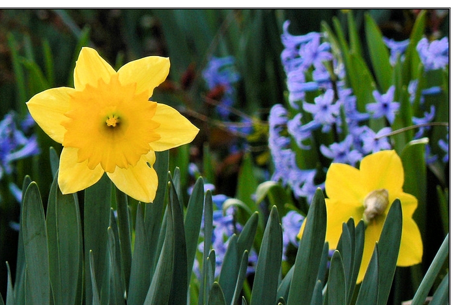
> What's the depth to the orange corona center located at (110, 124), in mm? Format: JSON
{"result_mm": 400}
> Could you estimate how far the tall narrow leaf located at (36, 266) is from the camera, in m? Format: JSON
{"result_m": 0.427}
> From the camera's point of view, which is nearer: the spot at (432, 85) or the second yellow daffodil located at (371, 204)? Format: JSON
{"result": "second yellow daffodil located at (371, 204)"}
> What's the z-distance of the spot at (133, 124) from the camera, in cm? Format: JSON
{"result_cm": 39.7}
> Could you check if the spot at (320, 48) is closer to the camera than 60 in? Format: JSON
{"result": true}
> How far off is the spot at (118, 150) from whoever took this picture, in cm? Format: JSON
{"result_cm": 39.5}
